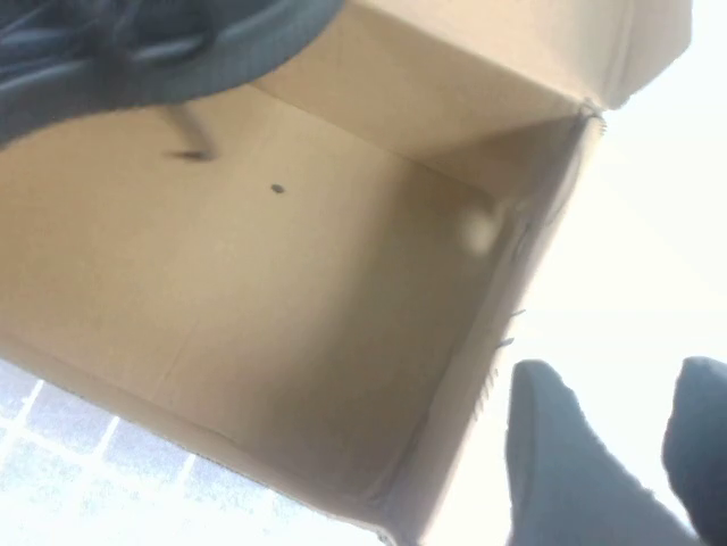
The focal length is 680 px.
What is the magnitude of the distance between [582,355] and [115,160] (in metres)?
0.31

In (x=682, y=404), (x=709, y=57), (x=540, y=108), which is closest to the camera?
(x=682, y=404)

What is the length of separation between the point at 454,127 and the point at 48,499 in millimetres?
301

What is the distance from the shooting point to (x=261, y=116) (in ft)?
1.43

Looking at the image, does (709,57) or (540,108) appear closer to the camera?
(540,108)

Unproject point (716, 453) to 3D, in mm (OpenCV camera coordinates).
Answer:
(56, 27, 107)

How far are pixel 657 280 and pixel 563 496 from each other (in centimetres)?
38.9

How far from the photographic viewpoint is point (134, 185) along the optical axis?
16.48 inches

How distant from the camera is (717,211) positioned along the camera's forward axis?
17.32 inches

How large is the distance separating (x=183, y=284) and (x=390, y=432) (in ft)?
0.49

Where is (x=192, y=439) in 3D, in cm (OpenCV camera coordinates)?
(-9.0, 8.8, 38.0)

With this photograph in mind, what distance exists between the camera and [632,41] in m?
0.35

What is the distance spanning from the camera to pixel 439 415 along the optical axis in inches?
13.77

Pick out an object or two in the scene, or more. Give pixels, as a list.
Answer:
- shoe [136, 46]

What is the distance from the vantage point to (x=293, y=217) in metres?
0.42

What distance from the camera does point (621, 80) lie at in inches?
12.70

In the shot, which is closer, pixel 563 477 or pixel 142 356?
pixel 563 477

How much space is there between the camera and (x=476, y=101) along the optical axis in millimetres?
345
